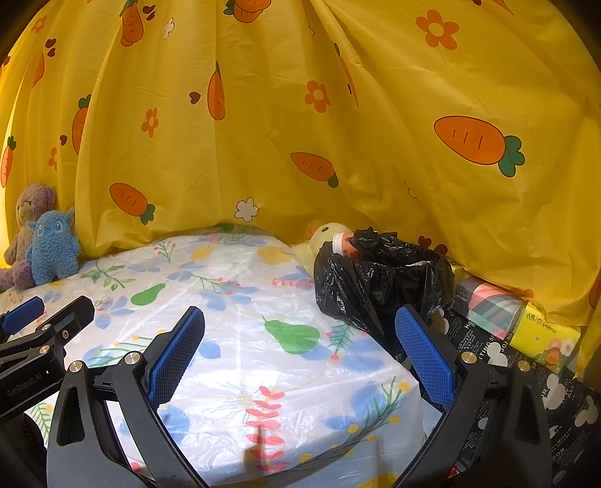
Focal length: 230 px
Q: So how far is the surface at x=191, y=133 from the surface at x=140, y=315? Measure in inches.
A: About 16.1 inches.
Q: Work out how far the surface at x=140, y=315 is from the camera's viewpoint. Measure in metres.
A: About 0.309 metres.
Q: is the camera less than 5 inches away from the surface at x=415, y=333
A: Yes.
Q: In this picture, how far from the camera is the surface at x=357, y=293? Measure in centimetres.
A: About 31.1 centimetres.
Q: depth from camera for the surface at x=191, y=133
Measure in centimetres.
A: About 45.7 centimetres.
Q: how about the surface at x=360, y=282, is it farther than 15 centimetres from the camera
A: Yes.
